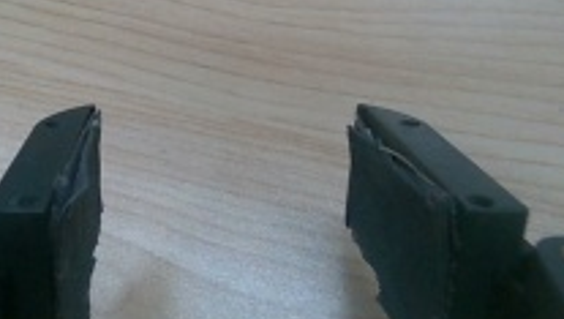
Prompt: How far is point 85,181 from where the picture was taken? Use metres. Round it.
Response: About 0.08 metres.

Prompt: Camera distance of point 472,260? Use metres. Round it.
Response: Maybe 0.07 metres.

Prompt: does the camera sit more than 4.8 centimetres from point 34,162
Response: Yes.

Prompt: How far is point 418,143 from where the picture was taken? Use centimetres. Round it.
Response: I'd say 9 centimetres.

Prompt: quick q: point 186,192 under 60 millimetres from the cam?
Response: No.

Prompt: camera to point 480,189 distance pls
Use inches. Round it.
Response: The depth is 3 inches.

